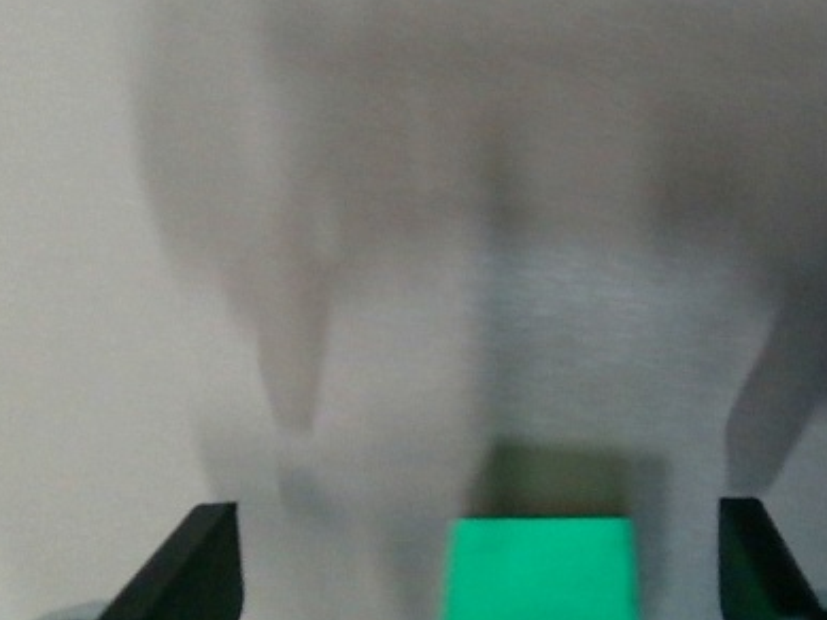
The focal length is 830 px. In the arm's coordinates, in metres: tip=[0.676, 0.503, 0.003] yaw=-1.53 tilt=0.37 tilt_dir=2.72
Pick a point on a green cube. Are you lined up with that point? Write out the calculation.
Green cube: at (534, 614)
Where the gripper would land: (480, 514)
Error right in the image ≈ 0.015 m
Error up in the image ≈ 0.005 m, after correcting for the viewing angle (in raw pixels, the point is below the landing spot)
Image right, in the arm's axes = (cos(yaw), sin(yaw)) = (cos(-1.53), sin(-1.53)) = (0.041, -0.999)
Image up, in the arm's axes = (-sin(yaw), cos(yaw)) = (0.999, 0.041)
Move = error right · image right + error up · image up = 0.015 · (0.041, -0.999) + 0.005 · (0.999, 0.041) = (0.006, -0.015) m
Goal = tip + move = (0.676, 0.503) + (0.006, -0.015) = (0.682, 0.488) m
Length of the move = √(0.006² + (-0.015)²) = 0.016 m
Lined up (within 0.02 m)? 0.016 < 0.02, so yes
